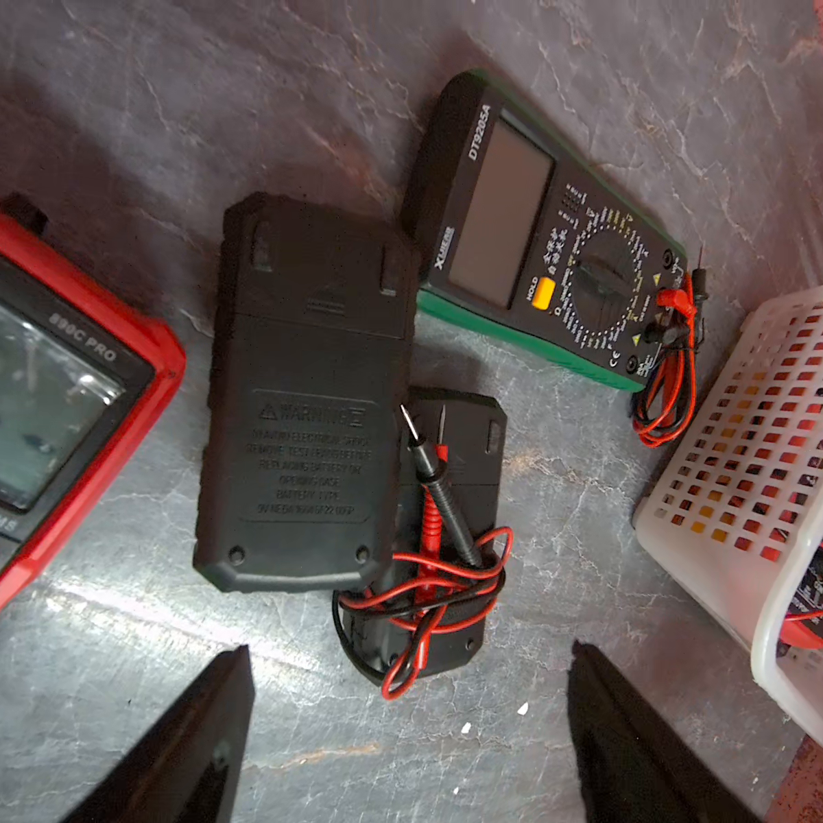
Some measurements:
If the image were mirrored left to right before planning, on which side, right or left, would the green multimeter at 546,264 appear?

Left.

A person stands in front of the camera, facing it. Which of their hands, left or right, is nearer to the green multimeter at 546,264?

Left.

